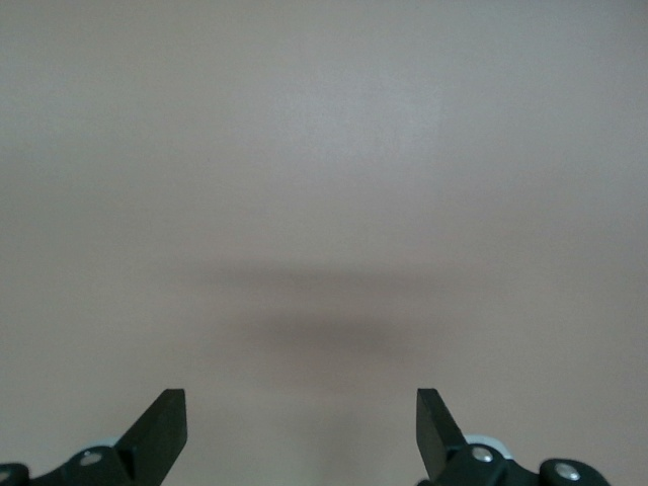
<question>camera to the surface at (152, 348) distance pls
Report lengths in millimeters. Tell me briefly.</question>
<answer>Depth: 603 millimeters.</answer>
<question>Please tell me the depth of the surface at (178, 150) as seen from the camera. Report lengths in millimeters. Tell me briefly.</question>
<answer>Approximately 555 millimeters.</answer>
<question>i need the depth for the surface at (174, 182)
Report lengths in millimeters. Answer in a sentence.</question>
<answer>It's 562 millimeters away.</answer>
<question>how far away is the surface at (43, 259) from the camera in this shot
Report lengths in millimeters. Answer in a sentence.</question>
<answer>It's 588 millimeters away.</answer>
<question>Camera distance of the surface at (135, 286), in millimeters? Tell me briefly.</question>
<answer>About 589 millimeters.</answer>
<question>i need the depth for the surface at (43, 190)
Report lengths in millimeters. Tell me briefly.</question>
<answer>571 millimeters from the camera.</answer>
<question>I'd like the distance from the camera to the surface at (8, 164). Report lengths in millimeters. Answer in a sentence.</question>
<answer>It's about 567 millimeters away.</answer>
